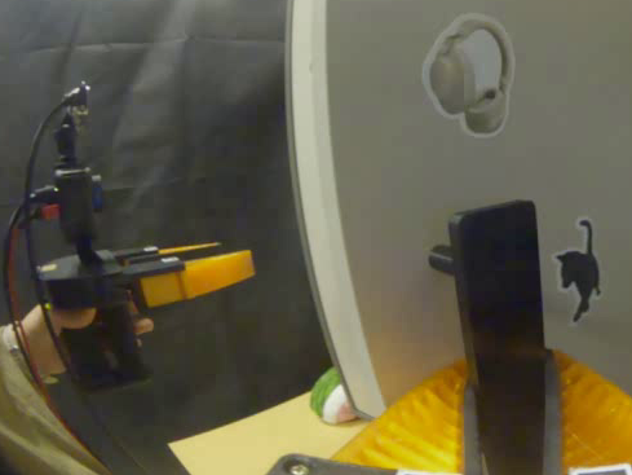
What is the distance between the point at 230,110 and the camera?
36.29 inches

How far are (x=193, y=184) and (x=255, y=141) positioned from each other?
18.3 centimetres

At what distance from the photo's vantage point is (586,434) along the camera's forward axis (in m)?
0.079

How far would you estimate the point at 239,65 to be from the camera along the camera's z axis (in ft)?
2.983

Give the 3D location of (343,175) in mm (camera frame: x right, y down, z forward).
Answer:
(8, -21, 126)

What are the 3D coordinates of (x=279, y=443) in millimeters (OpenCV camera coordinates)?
(-107, 398, 654)

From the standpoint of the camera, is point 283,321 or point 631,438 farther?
point 283,321

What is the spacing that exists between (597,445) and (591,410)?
1.8 centimetres

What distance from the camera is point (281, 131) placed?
96.1 centimetres

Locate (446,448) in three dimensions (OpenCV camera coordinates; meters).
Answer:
(0.026, 0.061, 0.089)

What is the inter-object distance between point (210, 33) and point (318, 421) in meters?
0.944

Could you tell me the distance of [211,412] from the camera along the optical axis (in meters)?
0.977

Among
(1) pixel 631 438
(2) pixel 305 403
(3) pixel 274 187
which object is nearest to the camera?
(1) pixel 631 438

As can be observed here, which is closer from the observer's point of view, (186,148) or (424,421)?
(424,421)

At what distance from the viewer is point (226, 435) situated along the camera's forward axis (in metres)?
0.698

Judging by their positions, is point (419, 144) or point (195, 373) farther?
point (195, 373)

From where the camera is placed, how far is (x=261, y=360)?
1013mm

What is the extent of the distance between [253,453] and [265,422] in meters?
0.090

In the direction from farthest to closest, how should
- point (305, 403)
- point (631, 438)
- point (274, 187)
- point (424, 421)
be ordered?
point (274, 187) → point (305, 403) → point (424, 421) → point (631, 438)

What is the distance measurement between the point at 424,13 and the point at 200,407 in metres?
1.082

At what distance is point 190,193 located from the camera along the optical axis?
92.3 cm

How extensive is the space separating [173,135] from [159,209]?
0.595ft

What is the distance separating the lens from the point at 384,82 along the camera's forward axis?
4.86 inches
